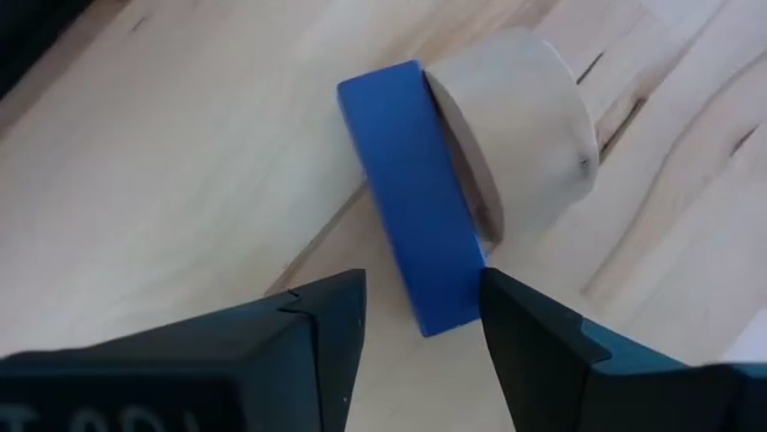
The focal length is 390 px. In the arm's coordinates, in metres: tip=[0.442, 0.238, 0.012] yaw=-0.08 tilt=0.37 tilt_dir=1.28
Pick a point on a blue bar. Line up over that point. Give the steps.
Blue bar: at (414, 197)
Spot straight below the gripper: (423, 287)
Offset right in the image ≈ -0.003 m
Offset up in the image ≈ 0.025 m
Image right, in the arm's axes = (cos(yaw), sin(yaw)) = (cos(-0.08), sin(-0.08)) = (0.997, -0.080)
Image up, in the arm's axes = (-sin(yaw), cos(yaw)) = (0.080, 0.997)
Move = offset right × image right + offset up × image up = -0.003 × (0.997, -0.080) + 0.025 × (0.080, 0.997) = (-0.001, 0.025) m
Goal = tip + move = (0.442, 0.238) + (-0.001, 0.025) = (0.441, 0.263) m
Distance to move = √((-0.001)² + 0.025²) = 0.025 m
Lined up before moving (within 0.02 m)? 0.025 ≥ 0.02, so no
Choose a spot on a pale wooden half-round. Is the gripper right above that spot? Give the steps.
Pale wooden half-round: at (523, 120)
Spot straight below the gripper: (423, 287)
Offset right in the image ≈ 0.022 m
Offset up in the image ≈ 0.043 m
Image right, in the arm's axes = (cos(yaw), sin(yaw)) = (cos(-0.08), sin(-0.08)) = (0.997, -0.080)
Image up, in the arm's axes = (-sin(yaw), cos(yaw)) = (0.080, 0.997)
Move = offset right × image right + offset up × image up = 0.022 × (0.997, -0.080) + 0.043 × (0.080, 0.997) = (0.025, 0.041) m
Goal = tip + move = (0.442, 0.238) + (0.025, 0.041) = (0.467, 0.279) m
Distance to move = √(0.025² + 0.041²) = 0.048 m
Lined up (within 0.02 m)? 0.048 ≥ 0.02, so no
